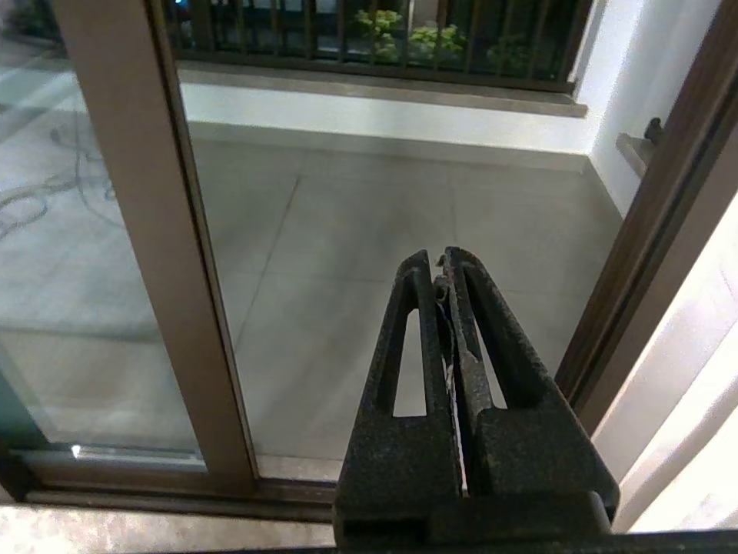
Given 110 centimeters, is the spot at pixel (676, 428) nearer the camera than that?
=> yep
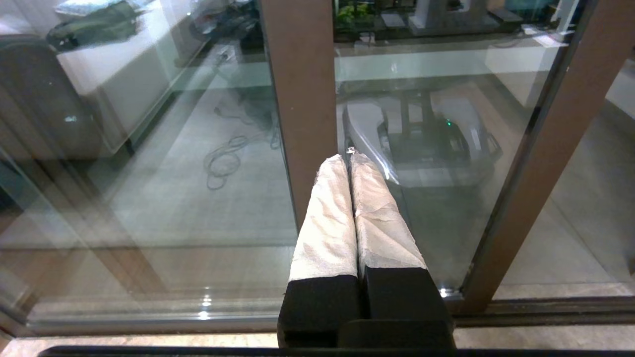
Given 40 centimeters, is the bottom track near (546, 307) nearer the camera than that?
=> nope
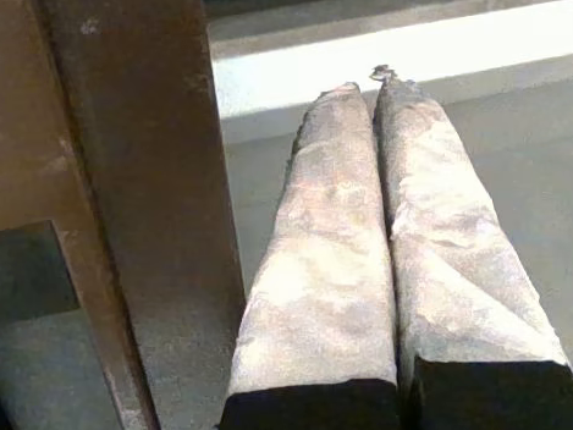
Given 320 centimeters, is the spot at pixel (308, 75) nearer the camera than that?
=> yep
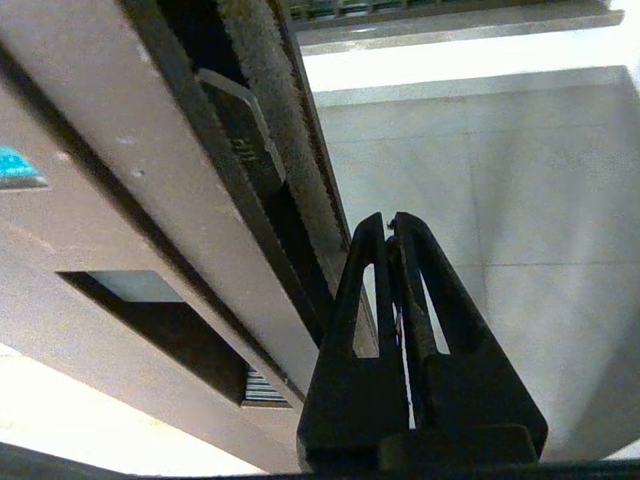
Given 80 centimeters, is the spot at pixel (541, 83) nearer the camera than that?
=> nope
